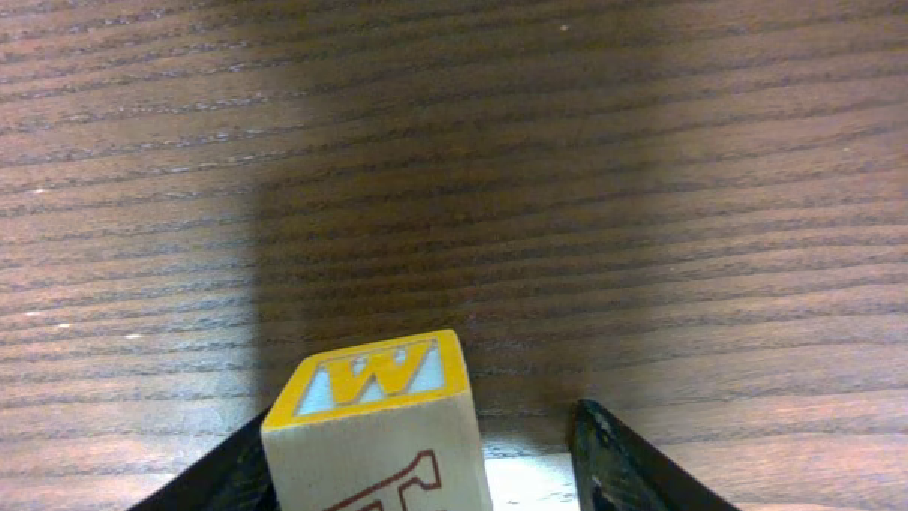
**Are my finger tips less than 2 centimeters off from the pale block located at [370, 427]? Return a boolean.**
false

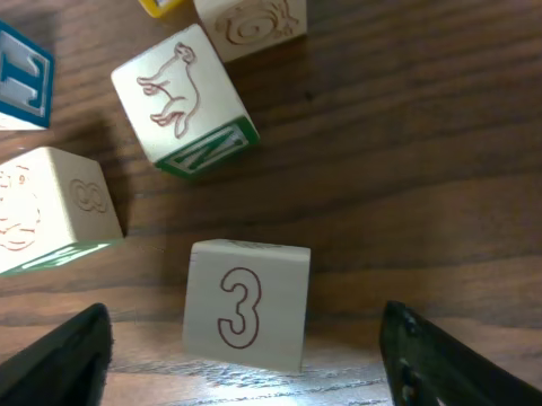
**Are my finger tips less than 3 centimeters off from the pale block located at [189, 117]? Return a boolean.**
false

